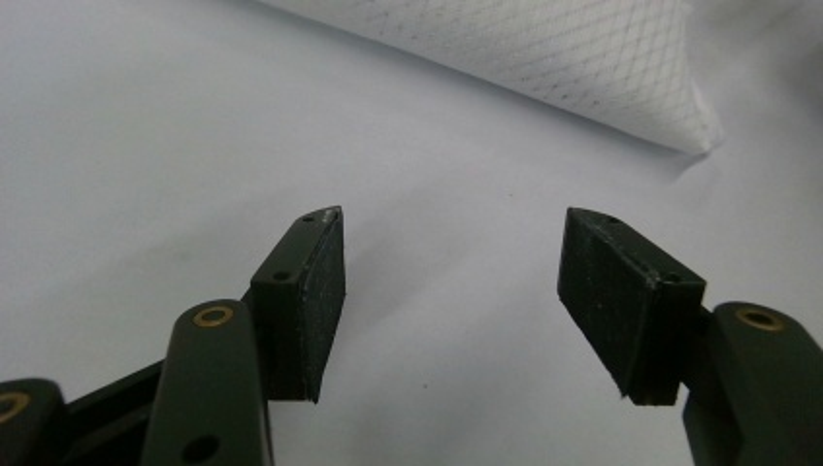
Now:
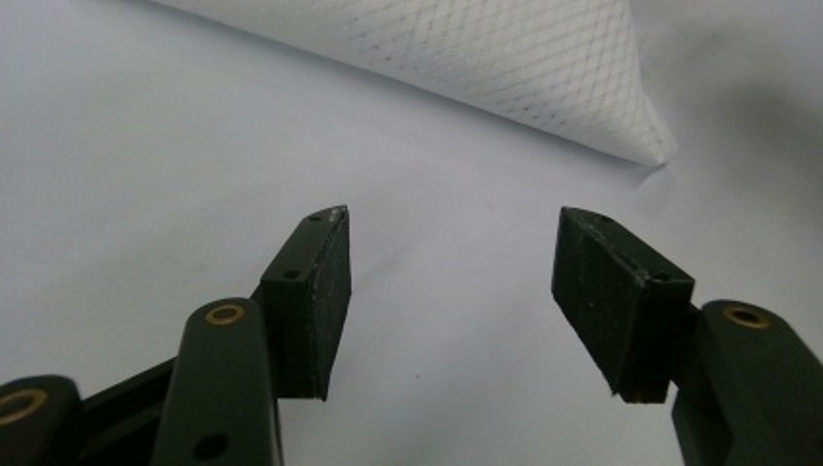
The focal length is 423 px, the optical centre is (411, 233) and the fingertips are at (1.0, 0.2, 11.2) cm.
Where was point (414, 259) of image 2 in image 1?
[426, 253]
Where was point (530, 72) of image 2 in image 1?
[561, 44]
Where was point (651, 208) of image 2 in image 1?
[692, 201]
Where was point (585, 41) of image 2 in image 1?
[625, 9]
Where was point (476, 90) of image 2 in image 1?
[499, 64]
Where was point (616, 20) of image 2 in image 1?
out of view
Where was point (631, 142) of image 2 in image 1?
[673, 127]
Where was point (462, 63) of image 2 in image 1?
[484, 32]
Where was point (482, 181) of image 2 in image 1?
[504, 168]
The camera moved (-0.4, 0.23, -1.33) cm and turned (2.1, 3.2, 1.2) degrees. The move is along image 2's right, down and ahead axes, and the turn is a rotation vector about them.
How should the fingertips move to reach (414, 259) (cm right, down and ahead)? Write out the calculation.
Match in image 1: (426, 253)
Lens distortion: small
With the camera's turn undone = (426, 253) rotated by (-2.1, -3.2, -1.2) degrees = (403, 268)
Shift in x = 403 - 414 = -11 px
Pixels from centre = 403 - 411 = -8 px
Depth = (focal length * move right - pixels from centre * move ahead) / shift = (423 * (-0.4) - (-8) * (-1.33)) / (-11) = (-169.2 - 10.64) / (-11) = -179.84 / (-11) = 16.3 cm
Right of the camera = (x - centre x) * depth / focal length = (414 - 411) * 16.3 / 423 = 0.1 cm
Down from the camera = (y - centre y) * depth / focal length = (259 - 233) * 16.3 / 423 = 1.0 cm
From the fingertips = (right, down, depth) - fingertips = (0.1, 1.0, 16.3) - (1.0, 0.2, 11.2) = (-0.9, 0.8, 5.1) cm
Between the fingers? no
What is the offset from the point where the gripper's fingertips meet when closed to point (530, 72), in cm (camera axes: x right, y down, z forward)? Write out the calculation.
Match in image 1: (561, 44)
Lens distortion: small
With the camera's turn undone = (561, 44) rotated by (-2.1, -3.2, -1.2) degrees = (529, 63)
Shift in y = 63 - 72 = -9 px, too small to triangulate
Depth ~ 17.8 cm
Right of the camera = (x - centre x) * depth / focal length = (530 - 411) * 17.8 / 423 = 5.0 cm
Down from the camera = (y - centre y) * depth / focal length = (72 - 233) * 17.8 / 423 = -6.8 cm
From the fingertips = (right, down, depth) - fingertips = (5.0, -6.8, 17.8) - (1.0, 0.2, 11.2) = (4.0, -7.0, 6.6) cm
Between the fingers? no
